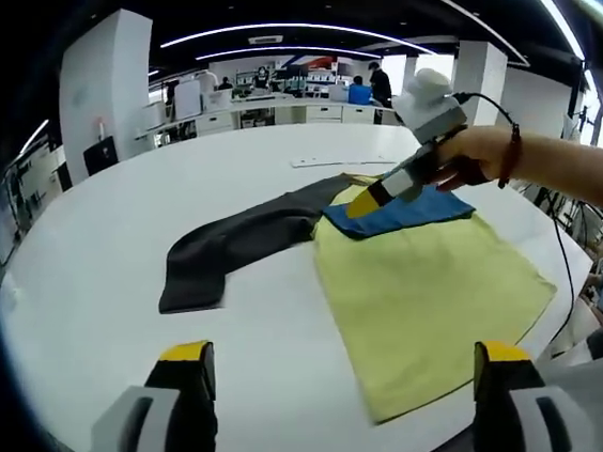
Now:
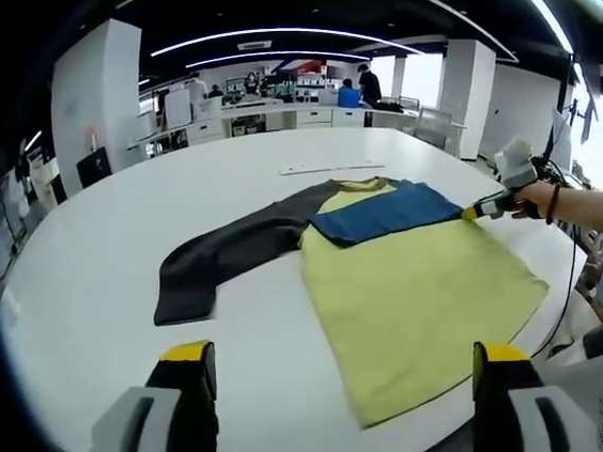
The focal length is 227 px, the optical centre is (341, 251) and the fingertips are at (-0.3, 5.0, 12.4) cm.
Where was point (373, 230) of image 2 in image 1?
[386, 224]
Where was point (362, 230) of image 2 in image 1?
[375, 223]
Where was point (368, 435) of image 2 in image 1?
[380, 431]
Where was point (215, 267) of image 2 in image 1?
[224, 255]
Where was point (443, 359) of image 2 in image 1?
[453, 355]
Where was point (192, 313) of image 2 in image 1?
[200, 301]
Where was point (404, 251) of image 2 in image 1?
[416, 247]
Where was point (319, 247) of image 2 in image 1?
[332, 238]
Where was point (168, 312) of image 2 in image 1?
[174, 300]
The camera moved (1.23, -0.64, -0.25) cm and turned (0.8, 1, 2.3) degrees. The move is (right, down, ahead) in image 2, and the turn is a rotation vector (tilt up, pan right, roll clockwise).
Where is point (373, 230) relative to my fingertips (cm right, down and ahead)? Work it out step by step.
Same point in image 1: (386, 224)
Lens distortion: small
With the camera's turn undone = (386, 224) rotated by (-0.8, -1, -2.3) degrees = (381, 226)
Shift in x = 381 - 373 = 8 px, too small to triangulate
Estimated depth ~ 35.3 cm
Right of the camera = (x - centre x) * depth / focal length = (373 - 341) * 35.3 / 227 = 5.0 cm
Down from the camera = (y - centre y) * depth / focal length = (230 - 251) * 35.3 / 227 = -3.3 cm
Offset = (right, down, depth) - fingertips = (5.0, -3.3, 35.3) - (-0.3, 5.0, 12.4) = (5.3, -8.3, 22.9) cm
Between the fingers? no
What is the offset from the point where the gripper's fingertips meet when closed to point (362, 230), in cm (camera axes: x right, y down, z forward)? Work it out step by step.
Same point in image 1: (375, 223)
Lens distortion: small
With the camera's turn undone = (375, 223) rotated by (-0.8, -1, -2.3) degrees = (370, 225)
Shift in x = 370 - 362 = 8 px, too small to triangulate
Estimated depth ~ 34.9 cm
Right of the camera ~ 3.3 cm
Down from the camera ~ -3.4 cm
Offset = (right, down, depth) - fingertips = (3.3, -3.4, 34.9) - (-0.3, 5.0, 12.4) = (3.6, -8.4, 22.5) cm
Between the fingers? no
